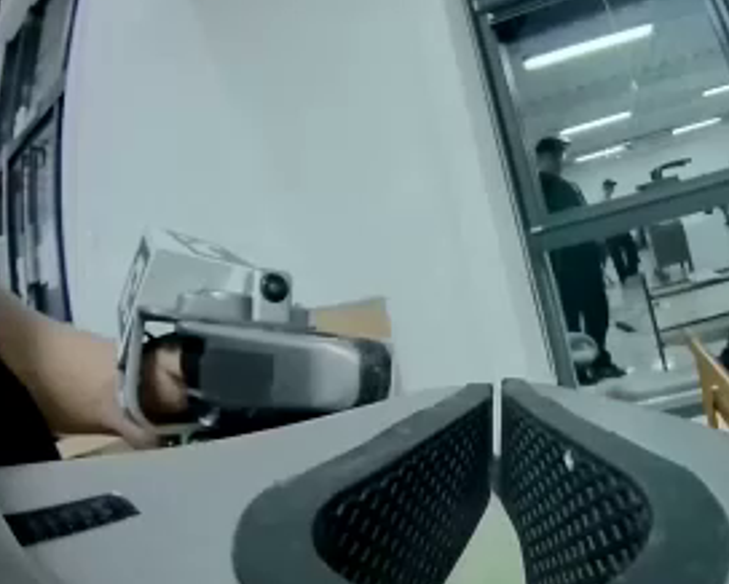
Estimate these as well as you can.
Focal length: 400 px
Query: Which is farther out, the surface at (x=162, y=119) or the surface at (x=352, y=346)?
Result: the surface at (x=162, y=119)
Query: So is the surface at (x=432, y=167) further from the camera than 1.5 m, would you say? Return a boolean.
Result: false
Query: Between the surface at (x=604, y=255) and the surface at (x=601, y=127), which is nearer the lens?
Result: the surface at (x=601, y=127)
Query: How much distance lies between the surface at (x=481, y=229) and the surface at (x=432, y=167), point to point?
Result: 0.202 m
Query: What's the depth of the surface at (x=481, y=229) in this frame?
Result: 0.936 m
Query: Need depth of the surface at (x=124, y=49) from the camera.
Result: 1.456 m
